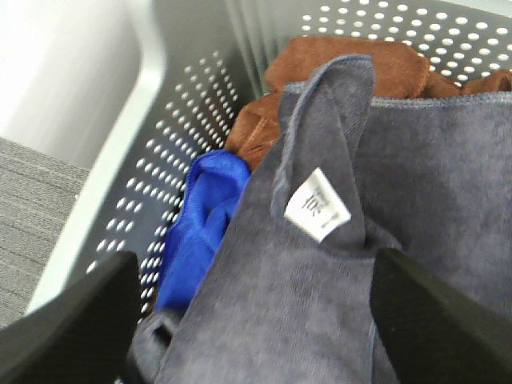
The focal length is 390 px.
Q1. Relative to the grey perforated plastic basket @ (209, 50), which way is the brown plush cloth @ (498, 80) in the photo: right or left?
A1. Right.

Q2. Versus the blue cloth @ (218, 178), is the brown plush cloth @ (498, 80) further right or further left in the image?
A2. Right.

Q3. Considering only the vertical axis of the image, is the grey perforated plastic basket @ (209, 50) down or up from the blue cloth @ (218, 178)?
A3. Up.

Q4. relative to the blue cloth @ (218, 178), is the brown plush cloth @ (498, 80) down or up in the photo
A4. Up.

